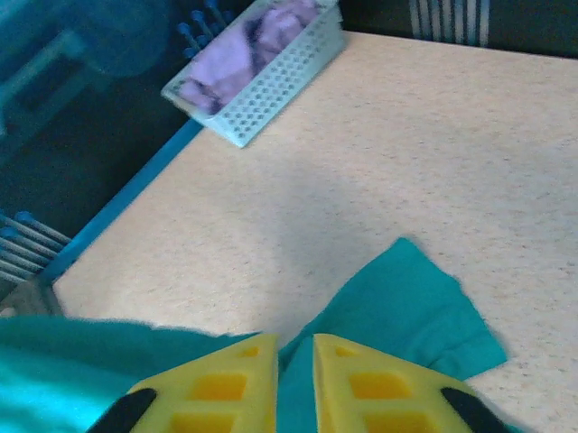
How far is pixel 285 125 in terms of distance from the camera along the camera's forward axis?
1.926 ft

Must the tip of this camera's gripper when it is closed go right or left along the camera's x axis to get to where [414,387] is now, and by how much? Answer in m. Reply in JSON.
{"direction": "right", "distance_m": 0.021}

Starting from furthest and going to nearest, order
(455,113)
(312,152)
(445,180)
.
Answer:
(312,152) > (455,113) > (445,180)

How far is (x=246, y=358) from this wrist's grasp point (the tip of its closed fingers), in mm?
21

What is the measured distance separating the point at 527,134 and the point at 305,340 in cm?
34.2

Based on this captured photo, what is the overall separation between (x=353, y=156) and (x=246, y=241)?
0.624 feet

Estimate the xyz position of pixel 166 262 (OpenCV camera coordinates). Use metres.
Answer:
(-0.188, 0.064, 0.535)

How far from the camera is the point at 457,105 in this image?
46.3cm

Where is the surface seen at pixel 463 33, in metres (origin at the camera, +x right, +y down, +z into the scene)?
(0.251, -0.270, 0.507)

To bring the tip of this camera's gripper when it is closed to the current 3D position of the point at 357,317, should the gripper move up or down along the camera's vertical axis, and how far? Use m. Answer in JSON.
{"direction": "down", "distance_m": 0.066}

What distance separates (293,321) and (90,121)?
51.3 centimetres

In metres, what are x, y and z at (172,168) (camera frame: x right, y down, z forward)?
(-0.219, -0.097, 0.658)

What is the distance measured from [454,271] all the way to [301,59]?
0.414 m

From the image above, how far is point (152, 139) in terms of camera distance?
709 millimetres

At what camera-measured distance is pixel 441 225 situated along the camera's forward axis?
0.389 meters

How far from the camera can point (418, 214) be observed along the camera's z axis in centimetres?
40.7

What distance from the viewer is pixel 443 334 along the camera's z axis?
32.0cm

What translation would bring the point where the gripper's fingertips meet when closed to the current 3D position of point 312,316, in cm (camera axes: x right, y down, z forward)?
(2.4, 7.3, 30.2)

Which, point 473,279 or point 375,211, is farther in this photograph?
point 375,211

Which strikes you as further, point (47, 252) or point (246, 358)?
point (47, 252)

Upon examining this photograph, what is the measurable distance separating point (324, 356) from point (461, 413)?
1.11 inches

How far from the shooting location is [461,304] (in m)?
0.332

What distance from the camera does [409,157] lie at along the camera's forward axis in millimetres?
453

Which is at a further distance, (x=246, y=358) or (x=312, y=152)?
(x=312, y=152)

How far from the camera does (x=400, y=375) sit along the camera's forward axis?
0.069 meters

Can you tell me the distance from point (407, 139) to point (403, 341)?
26.5 cm

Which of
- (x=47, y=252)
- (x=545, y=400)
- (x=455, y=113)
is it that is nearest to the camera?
(x=545, y=400)
